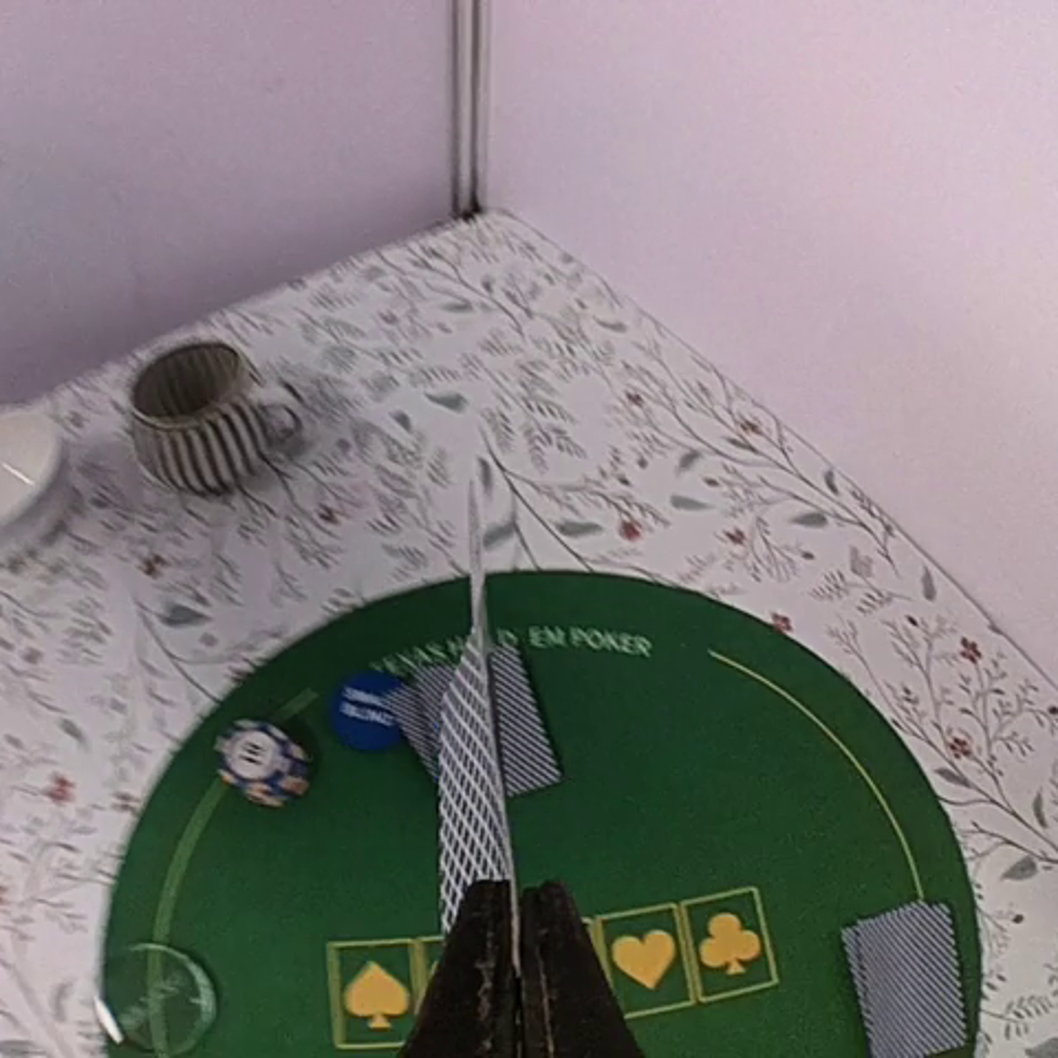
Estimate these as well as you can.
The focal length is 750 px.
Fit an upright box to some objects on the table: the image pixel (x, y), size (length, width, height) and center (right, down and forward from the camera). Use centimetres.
striped mug: [201, 417]; [11.3, 10.0, 7.7]; [-21.5, -7.4, 48.7] cm

